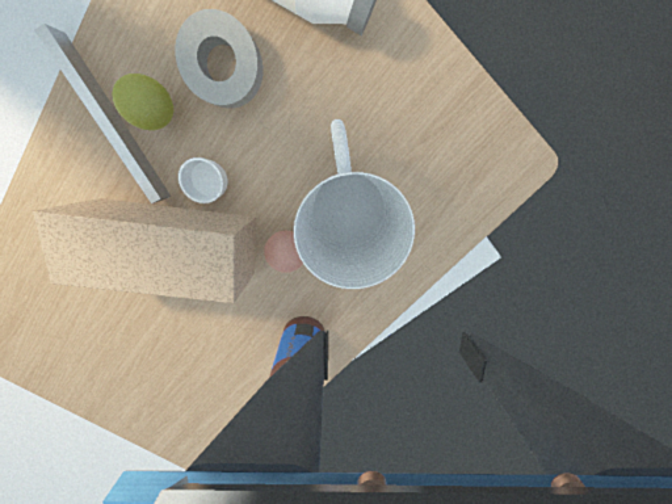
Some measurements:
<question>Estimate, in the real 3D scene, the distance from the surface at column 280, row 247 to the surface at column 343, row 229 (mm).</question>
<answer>71 mm</answer>
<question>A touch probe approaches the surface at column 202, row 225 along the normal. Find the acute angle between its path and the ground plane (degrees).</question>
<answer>1°</answer>
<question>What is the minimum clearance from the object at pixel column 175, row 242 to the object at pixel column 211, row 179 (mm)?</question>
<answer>12 mm</answer>
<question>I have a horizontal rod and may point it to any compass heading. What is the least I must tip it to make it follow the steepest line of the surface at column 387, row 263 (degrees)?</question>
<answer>87°</answer>
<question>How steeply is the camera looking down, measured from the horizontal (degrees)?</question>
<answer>70°</answer>
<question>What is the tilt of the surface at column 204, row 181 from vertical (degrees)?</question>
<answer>90°</answer>
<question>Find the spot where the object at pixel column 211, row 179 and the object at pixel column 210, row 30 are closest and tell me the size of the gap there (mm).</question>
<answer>47 mm</answer>
